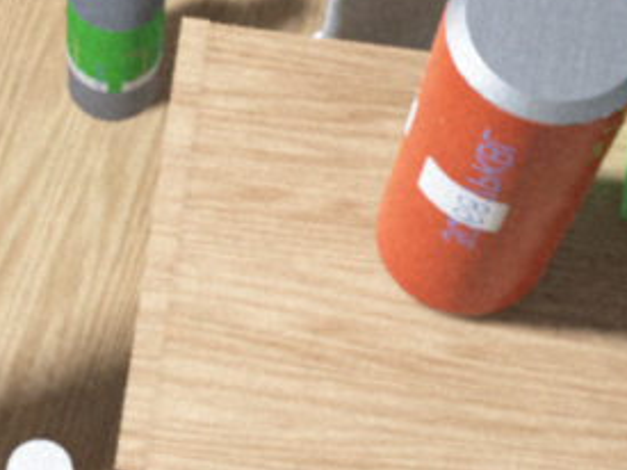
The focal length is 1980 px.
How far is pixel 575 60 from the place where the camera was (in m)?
0.50

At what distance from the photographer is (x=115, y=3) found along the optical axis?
114.0 cm

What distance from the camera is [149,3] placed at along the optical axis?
115.1 centimetres

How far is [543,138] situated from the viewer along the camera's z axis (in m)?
0.50

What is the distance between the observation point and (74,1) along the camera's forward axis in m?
1.16

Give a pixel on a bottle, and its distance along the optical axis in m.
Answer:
[115, 7], 1.143 m

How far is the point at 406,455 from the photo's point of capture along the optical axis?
0.59 meters

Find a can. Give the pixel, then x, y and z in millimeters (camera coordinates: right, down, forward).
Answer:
(511, 122), at (48, -28, 499)

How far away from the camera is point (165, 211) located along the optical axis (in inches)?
24.29

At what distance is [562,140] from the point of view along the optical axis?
504mm
